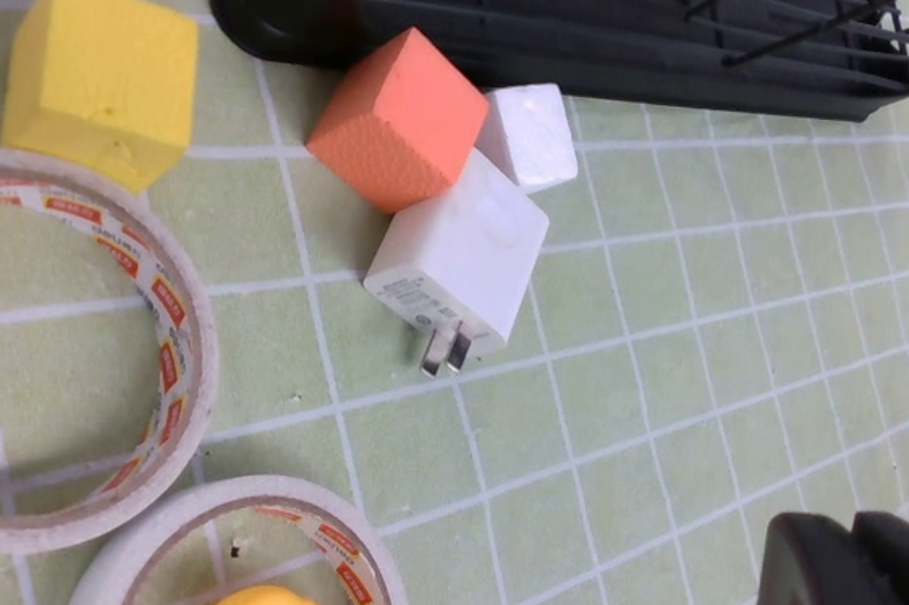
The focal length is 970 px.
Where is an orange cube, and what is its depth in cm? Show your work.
Position in the image: (398, 126)
Edge pixels: (346, 182), (456, 72)
Size in the image = sqrt((456 - 346)^2 + (182 - 72)^2) = 156 px
Actual size ≈ 4.8 cm
Distance = focal length * actual size / size in the image = 970 * 4.8 / 156 = 29.8 cm
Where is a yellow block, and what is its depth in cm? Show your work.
Position in the image: (104, 60)
Edge pixels: (11, 51), (192, 113)
Size in the image = sqrt((192 - 11)^2 + (113 - 51)^2) = 191 px
Actual size ≈ 4.8 cm
Distance = focal length * actual size / size in the image = 970 * 4.8 / 191 = 24.4 cm
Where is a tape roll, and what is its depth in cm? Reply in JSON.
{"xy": [65, 191], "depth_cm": 23.8}
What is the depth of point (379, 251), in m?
0.31
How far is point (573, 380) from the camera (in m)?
0.36
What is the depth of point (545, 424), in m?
0.35
